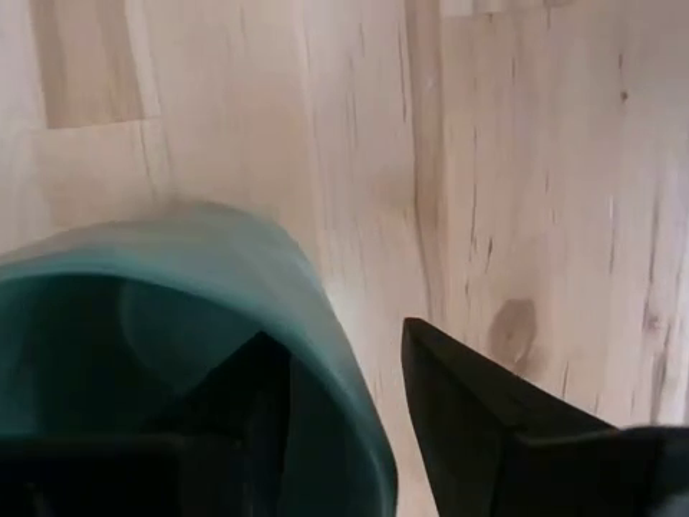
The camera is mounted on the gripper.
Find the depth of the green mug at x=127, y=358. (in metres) 0.154m
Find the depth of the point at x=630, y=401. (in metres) 0.184m
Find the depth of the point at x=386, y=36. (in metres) 0.144m
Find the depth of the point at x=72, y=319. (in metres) 0.132m
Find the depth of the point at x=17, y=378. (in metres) 0.105m
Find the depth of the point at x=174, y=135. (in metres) 0.146m
